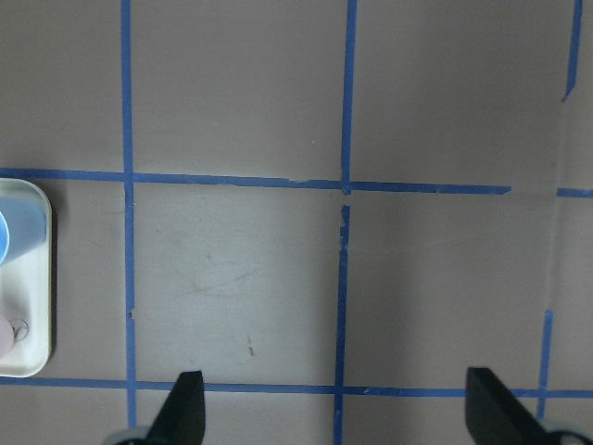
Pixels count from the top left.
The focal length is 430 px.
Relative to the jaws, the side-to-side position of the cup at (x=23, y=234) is 28.7 cm left.
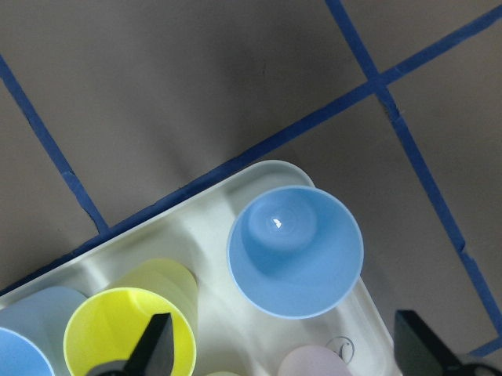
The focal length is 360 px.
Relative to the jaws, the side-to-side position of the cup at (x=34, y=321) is 15.0 cm left.
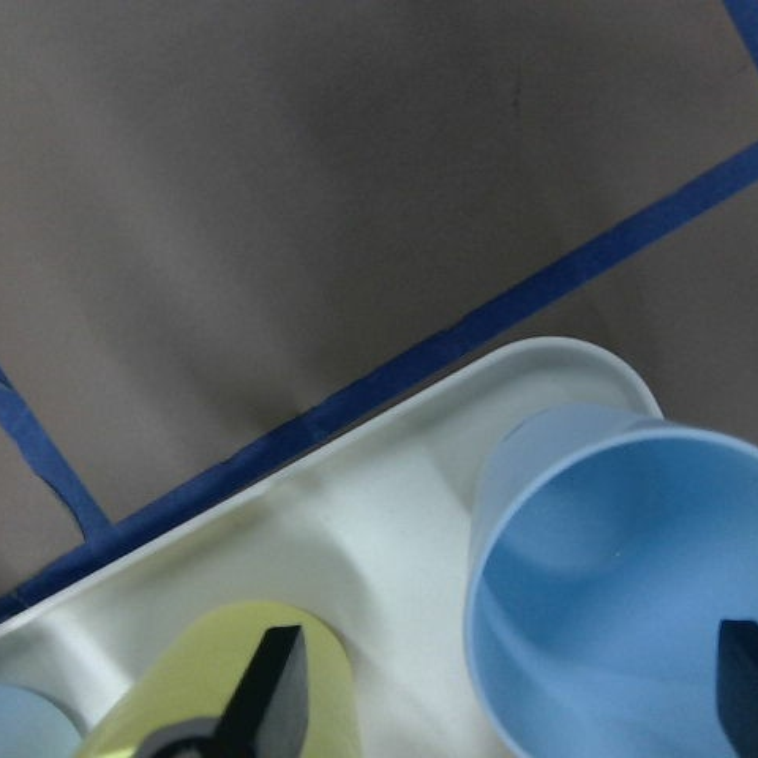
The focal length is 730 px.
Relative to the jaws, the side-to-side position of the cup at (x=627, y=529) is 4.0 cm right.
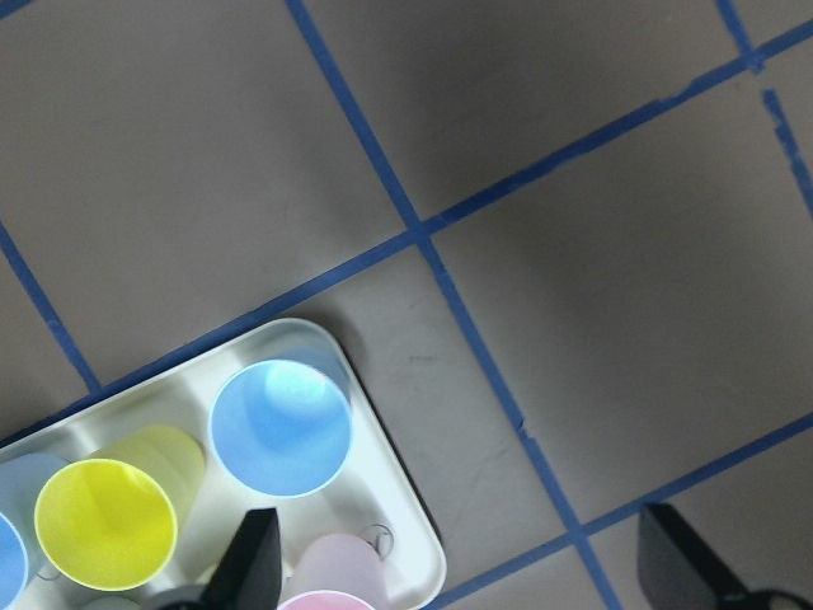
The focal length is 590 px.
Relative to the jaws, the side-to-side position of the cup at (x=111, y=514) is 19.4 cm left.
